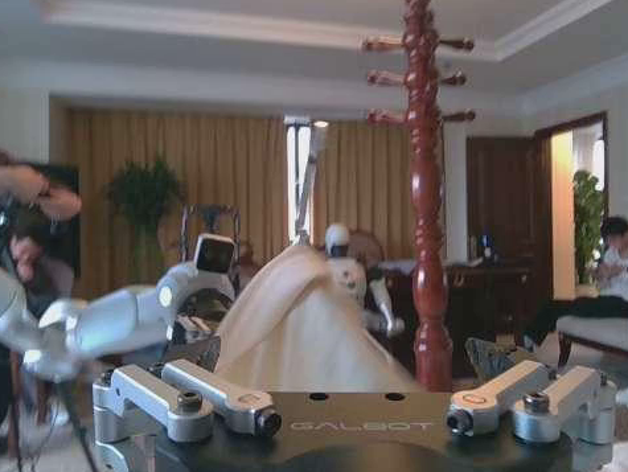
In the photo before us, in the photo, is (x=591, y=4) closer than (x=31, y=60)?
Yes

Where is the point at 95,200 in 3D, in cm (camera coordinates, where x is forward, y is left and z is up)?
(469.0, 197.8, 32.4)

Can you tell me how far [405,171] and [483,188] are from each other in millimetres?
889

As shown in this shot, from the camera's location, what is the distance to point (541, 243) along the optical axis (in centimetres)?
524.5

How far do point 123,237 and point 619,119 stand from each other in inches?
174.65

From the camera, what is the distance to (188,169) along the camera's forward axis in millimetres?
4942

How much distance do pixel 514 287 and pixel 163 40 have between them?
10.513ft

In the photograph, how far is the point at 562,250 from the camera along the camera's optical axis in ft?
17.26

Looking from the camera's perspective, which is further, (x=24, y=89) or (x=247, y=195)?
(x=247, y=195)

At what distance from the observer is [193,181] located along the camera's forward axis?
495.7 centimetres

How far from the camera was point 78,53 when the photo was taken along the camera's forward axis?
13.012 feet

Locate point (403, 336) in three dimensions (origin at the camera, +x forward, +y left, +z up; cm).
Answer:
(356.2, -61.8, -69.2)

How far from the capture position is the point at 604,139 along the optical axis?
14.494 feet

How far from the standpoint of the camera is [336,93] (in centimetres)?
485.3

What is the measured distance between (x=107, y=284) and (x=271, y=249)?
5.106 ft

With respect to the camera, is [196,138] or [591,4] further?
[196,138]

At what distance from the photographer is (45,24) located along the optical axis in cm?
342.1

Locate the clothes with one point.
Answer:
(300, 331)
